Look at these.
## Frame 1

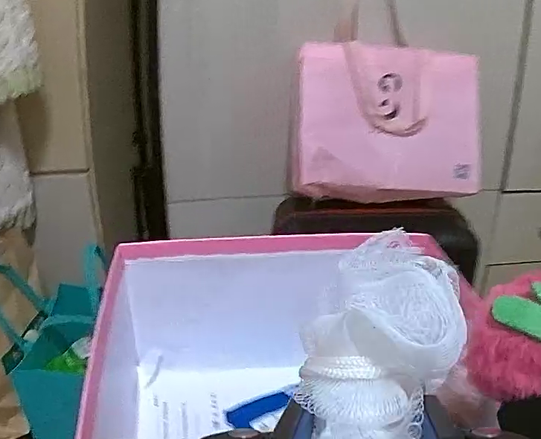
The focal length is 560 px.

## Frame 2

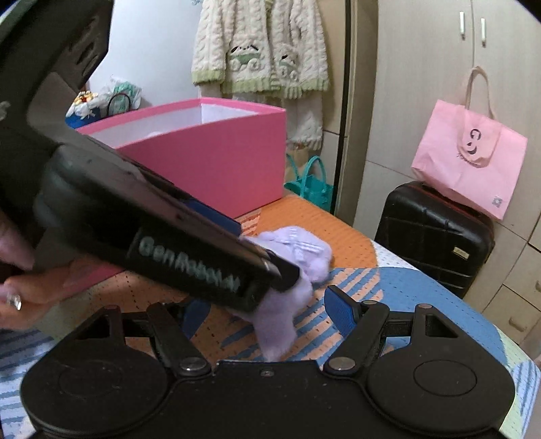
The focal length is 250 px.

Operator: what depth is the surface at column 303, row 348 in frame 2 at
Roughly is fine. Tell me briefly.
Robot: The surface at column 303, row 348 in frame 2 sits about 15 centimetres away.
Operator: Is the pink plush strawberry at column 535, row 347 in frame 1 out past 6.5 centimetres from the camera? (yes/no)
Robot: yes
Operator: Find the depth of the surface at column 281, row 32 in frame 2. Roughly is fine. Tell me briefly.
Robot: Maybe 75 centimetres.
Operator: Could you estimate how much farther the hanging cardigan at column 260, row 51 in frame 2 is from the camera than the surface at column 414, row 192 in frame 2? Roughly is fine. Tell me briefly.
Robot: Looks like 11 centimetres.
